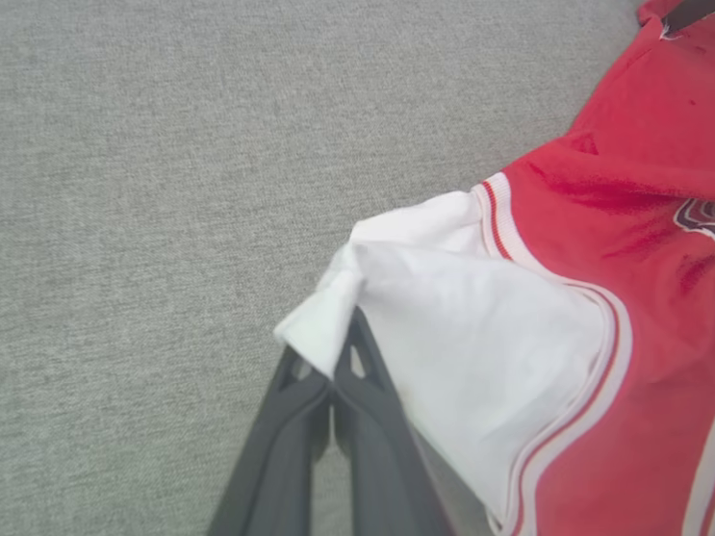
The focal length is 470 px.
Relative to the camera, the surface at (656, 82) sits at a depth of 26.5 cm.
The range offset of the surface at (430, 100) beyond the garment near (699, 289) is 3.6 cm.
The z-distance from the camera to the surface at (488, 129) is 23.3 cm.
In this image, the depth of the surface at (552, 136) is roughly 23.9 cm.
